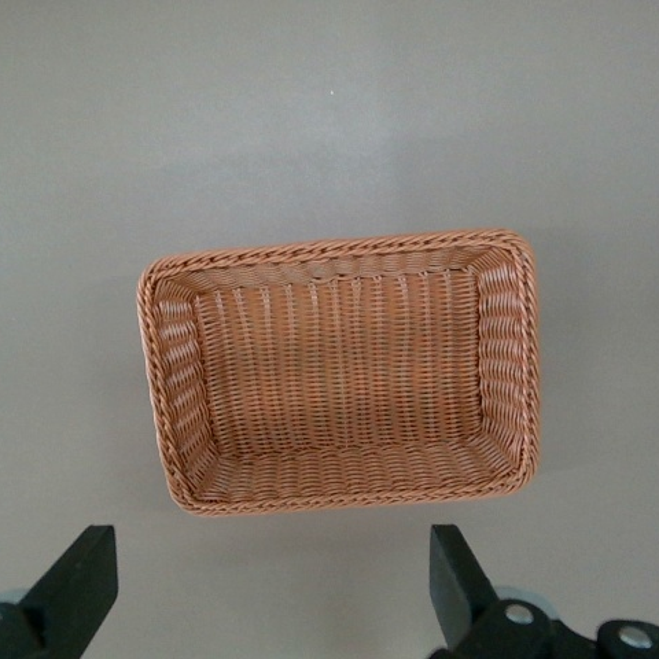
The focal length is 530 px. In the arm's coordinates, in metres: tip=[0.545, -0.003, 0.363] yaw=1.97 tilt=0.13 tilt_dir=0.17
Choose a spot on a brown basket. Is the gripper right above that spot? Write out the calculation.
Brown basket: pixel (328, 374)
Spot straight below the gripper: (308, 319)
Offset right in the picture ~ 0.020 m
Offset up in the picture ~ -0.054 m
Picture right, in the arm's axes = (cos(yaw), sin(yaw)) = (cos(1.97), sin(1.97)) = (-0.389, 0.921)
Picture up, in the arm's axes = (-sin(yaw), cos(yaw)) = (-0.921, -0.389)
Move = offset right * picture right + offset up * picture up = 0.020 * (-0.389, 0.921) + (-0.054) * (-0.921, -0.389) = (0.042, 0.039) m
New position = tip + move = (0.545, -0.003) + (0.042, 0.039) = (0.587, 0.036) m
Length of the move = sqrt(0.042**2 + 0.039**2) = 0.057 m
Lined up (within 0.02 m)? 0.057 >= 0.02, so no
